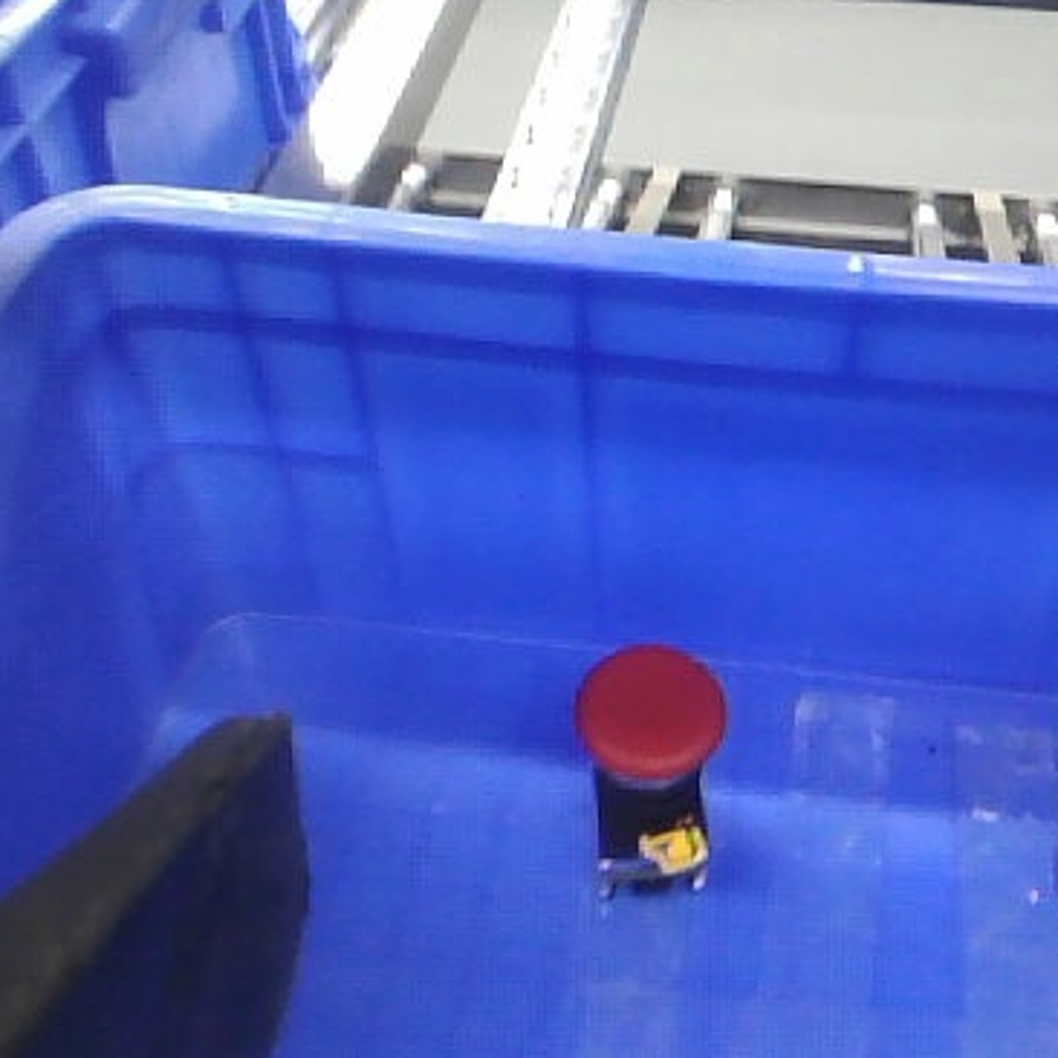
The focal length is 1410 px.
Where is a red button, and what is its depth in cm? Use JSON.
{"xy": [651, 706], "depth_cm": 35.5}
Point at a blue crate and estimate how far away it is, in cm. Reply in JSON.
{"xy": [209, 455], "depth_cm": 41.5}
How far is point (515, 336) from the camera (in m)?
0.367
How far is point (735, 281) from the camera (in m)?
0.343
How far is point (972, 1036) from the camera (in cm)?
36.7
